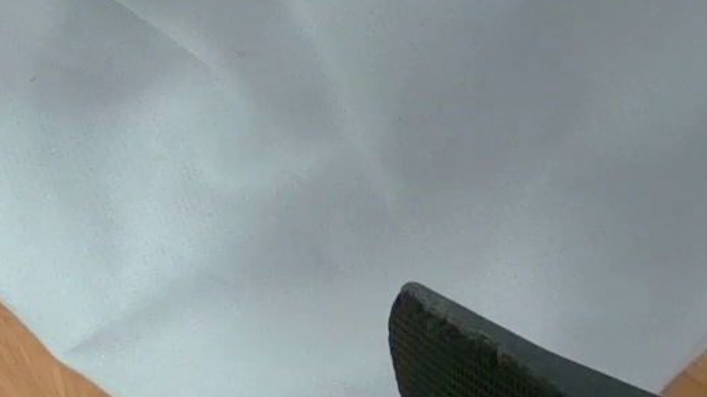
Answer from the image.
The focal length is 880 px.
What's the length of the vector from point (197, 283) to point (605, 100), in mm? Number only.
98
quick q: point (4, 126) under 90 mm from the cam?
No.
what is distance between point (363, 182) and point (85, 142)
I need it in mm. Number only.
68
